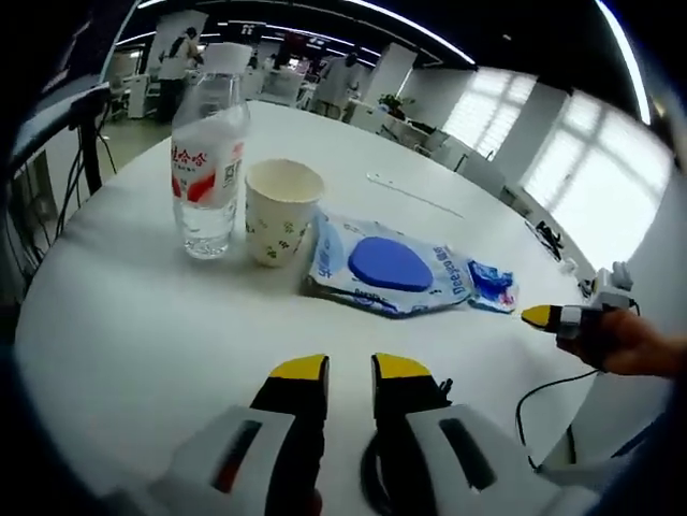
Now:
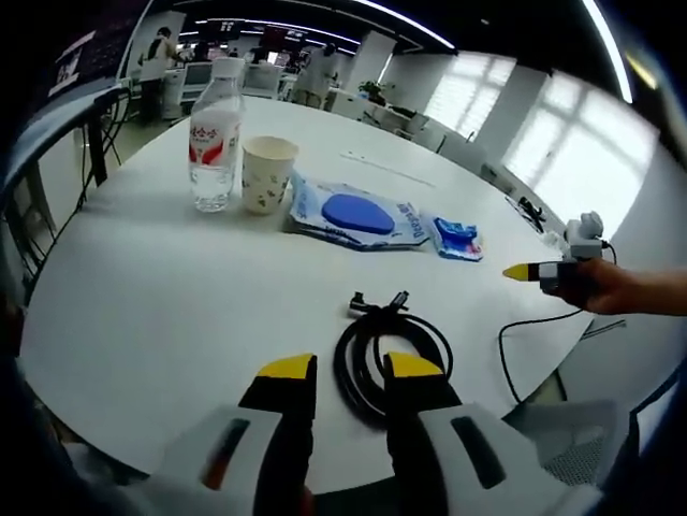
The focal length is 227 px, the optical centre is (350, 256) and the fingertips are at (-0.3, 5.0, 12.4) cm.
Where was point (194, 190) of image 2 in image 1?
[183, 231]
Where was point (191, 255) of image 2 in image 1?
[181, 324]
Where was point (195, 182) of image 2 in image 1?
[183, 222]
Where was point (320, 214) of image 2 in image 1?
[347, 268]
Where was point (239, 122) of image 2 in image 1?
[241, 140]
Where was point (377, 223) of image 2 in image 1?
[414, 277]
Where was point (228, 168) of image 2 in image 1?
[225, 206]
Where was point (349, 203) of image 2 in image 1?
[382, 251]
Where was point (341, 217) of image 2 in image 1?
[373, 272]
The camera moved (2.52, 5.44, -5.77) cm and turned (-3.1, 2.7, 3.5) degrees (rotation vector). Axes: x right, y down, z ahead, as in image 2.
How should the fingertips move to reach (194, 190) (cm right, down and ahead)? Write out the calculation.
Same point in image 1: (183, 231)
Lens distortion: too large to triangulate
Depth by eye: about 20.6 cm
Right of the camera: about -17.7 cm
Down from the camera: about -7.4 cm
From the fingertips = (right, down, depth) - fingertips = (-17.7, -7.4, 20.6) - (-0.3, 5.0, 12.4) = (-17.4, -12.4, 8.2) cm
Between the fingers? no
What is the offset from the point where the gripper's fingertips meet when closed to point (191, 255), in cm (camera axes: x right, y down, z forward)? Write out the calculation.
Same point in image 1: (181, 324)
Lens distortion: too large to triangulate
Depth by eye: about 18.5 cm
Right of the camera: about -15.7 cm
Down from the camera: about -0.1 cm
From the fingertips = (right, down, depth) - fingertips = (-15.7, -0.1, 18.5) - (-0.3, 5.0, 12.4) = (-15.4, -5.1, 6.1) cm
Between the fingers? no
